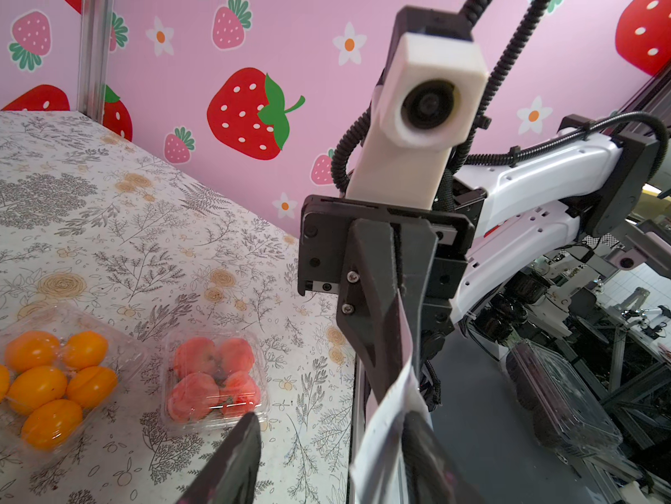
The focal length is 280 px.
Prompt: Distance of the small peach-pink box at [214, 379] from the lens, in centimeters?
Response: Roughly 26.8 cm.

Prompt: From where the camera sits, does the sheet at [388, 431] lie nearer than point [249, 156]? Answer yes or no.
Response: Yes.

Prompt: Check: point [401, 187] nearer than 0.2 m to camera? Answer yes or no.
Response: Yes.

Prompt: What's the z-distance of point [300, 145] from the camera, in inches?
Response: Roughly 24.7 in.

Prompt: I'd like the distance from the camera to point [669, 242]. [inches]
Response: Roughly 19.2 in.

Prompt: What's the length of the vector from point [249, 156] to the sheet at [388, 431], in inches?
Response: Roughly 26.1 in.

